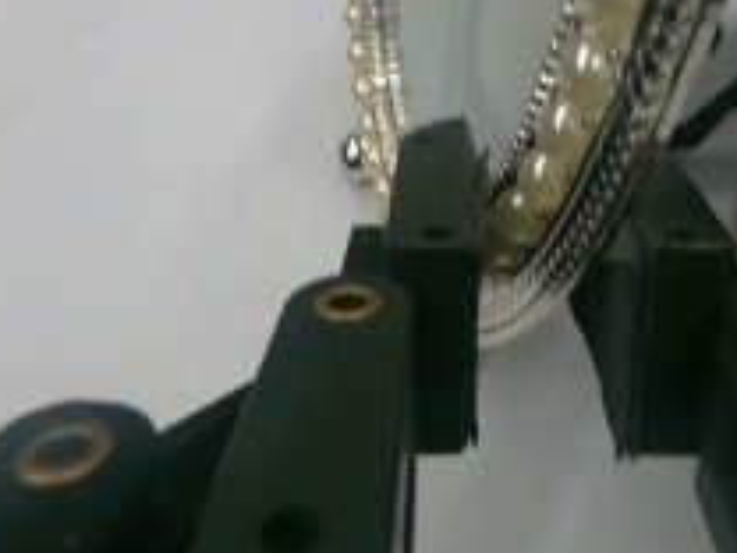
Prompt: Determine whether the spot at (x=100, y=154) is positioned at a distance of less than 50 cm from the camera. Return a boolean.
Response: true

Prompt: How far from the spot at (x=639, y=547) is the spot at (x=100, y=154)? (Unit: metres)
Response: I'd say 0.173 m.

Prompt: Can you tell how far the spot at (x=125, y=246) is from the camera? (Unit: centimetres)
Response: About 20.1 cm.

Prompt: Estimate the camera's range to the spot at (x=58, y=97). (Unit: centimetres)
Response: It's about 24.4 cm away.

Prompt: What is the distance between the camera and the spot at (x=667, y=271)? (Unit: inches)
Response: Around 3.1 in.

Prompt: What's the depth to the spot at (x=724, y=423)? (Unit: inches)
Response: I'd say 3.1 in.

